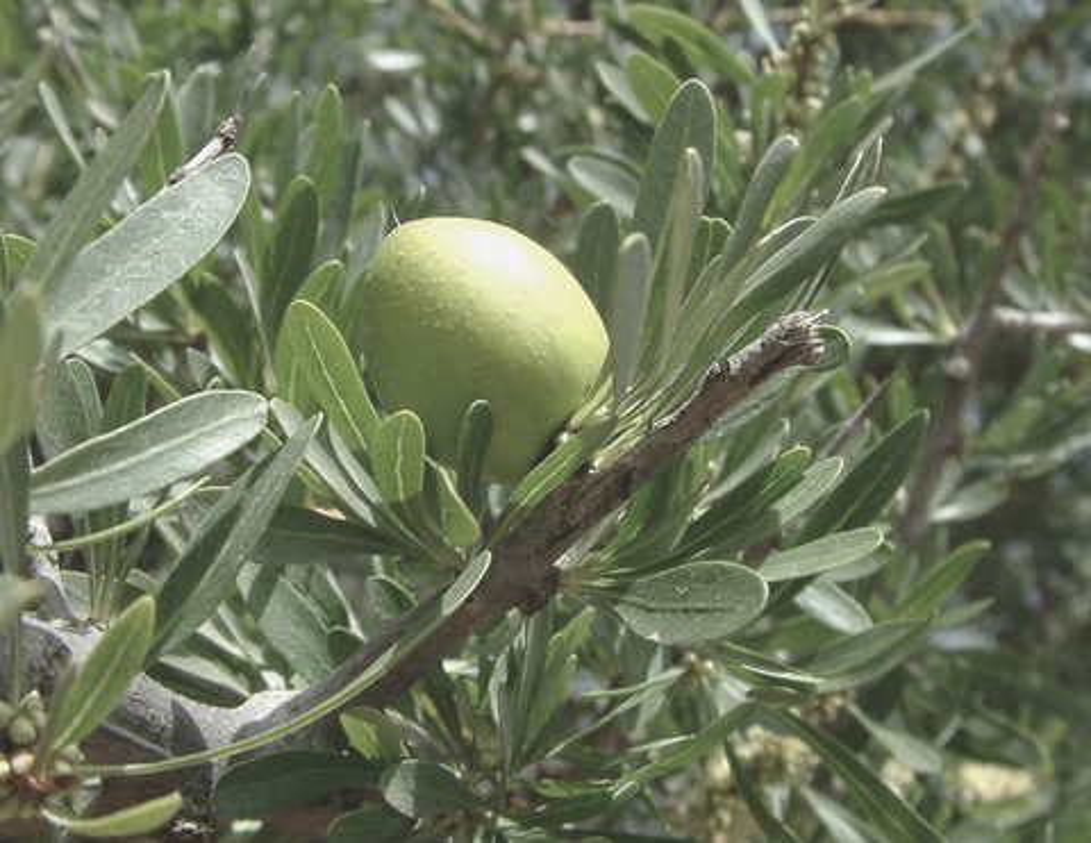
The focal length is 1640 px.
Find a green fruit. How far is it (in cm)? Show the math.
Pixel: (478, 337)
Edges: (387, 239), (562, 426)
Apparent size = √((562 − 387)² + (426 − 239)²) = 256 px
Real size ≈ 2.7 cm
Depth = focal length × real size ÷ apparent size = 1640 × 2.7 ÷ 256 = 17.3 cm
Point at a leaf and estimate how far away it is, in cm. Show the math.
Pixel: (223, 544)
Edges: (148, 662), (317, 416)
Apparent size = √((317 − 148)² + (662 − 416)²) = 298 px
Real size ≈ 3.0 cm
Depth = focal length × real size ÷ apparent size = 1640 × 3.0 ÷ 298 = 16.5 cm
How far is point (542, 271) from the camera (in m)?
0.17
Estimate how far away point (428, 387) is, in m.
0.17
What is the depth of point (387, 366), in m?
0.17
